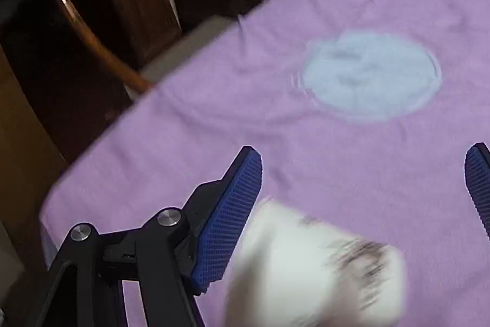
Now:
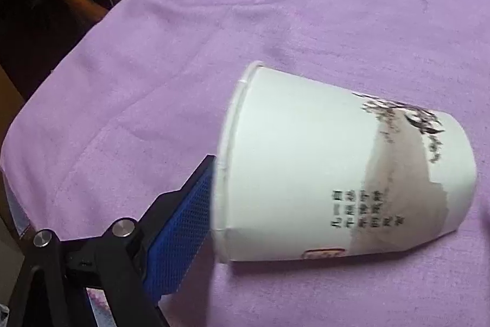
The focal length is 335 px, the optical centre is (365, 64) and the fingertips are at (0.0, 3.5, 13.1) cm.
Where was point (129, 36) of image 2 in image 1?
[158, 135]
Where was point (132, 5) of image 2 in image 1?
[159, 104]
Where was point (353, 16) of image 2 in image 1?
[342, 144]
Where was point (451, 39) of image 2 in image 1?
[419, 172]
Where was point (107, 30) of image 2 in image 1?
[138, 126]
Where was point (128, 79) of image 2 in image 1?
[157, 178]
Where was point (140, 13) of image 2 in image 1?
[166, 114]
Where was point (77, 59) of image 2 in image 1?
[114, 149]
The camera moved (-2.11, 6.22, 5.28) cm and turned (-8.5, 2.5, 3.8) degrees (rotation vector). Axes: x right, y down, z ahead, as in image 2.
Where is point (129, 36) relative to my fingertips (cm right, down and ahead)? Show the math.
In image 1: (158, 135)
Lens distortion: too large to triangulate
Depth by eye ≈ 21.1 cm
Right of the camera ≈ -18.1 cm
Down from the camera ≈ -2.2 cm
Offset = (right, down, depth) - fingertips = (-18.1, -2.2, 21.1) - (0.0, 3.5, 13.1) = (-18.1, -5.7, 8.0) cm
Between the fingers? no
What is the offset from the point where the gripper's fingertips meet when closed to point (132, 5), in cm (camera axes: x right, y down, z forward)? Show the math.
In image 1: (159, 104)
Lens distortion: too large to triangulate
Depth by eye ≈ 24.1 cm
Right of the camera ≈ -20.6 cm
Down from the camera ≈ -5.3 cm
Offset = (right, down, depth) - fingertips = (-20.6, -5.3, 24.1) - (0.0, 3.5, 13.1) = (-20.6, -8.8, 11.0) cm
Between the fingers? no
